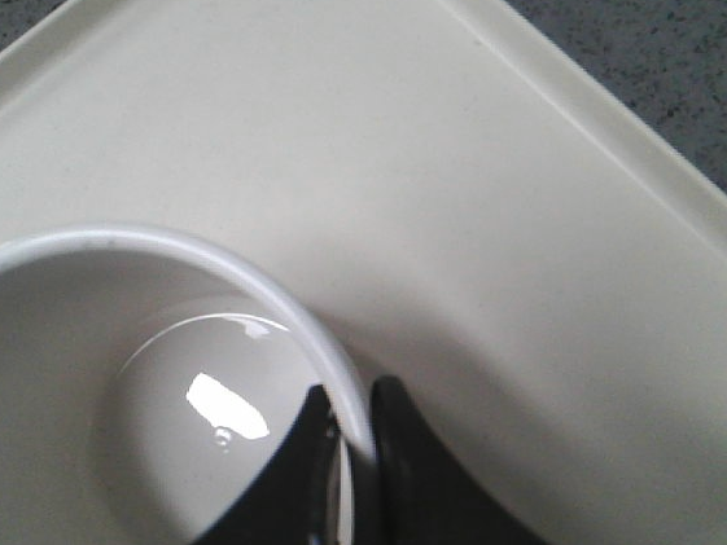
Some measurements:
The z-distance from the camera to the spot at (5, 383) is 13.8 centimetres.
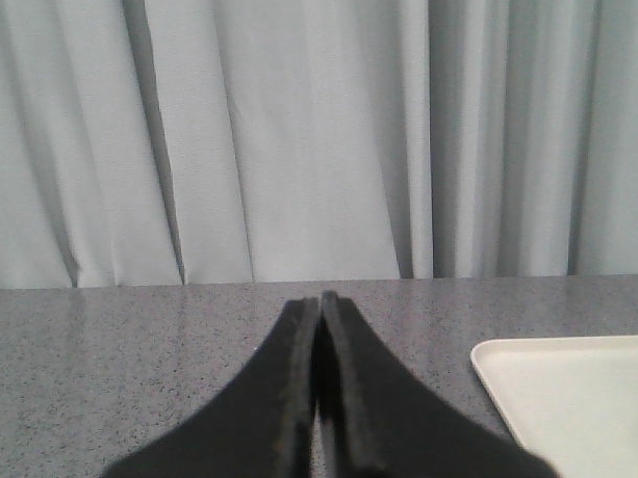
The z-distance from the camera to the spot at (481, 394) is 40.6 centimetres.
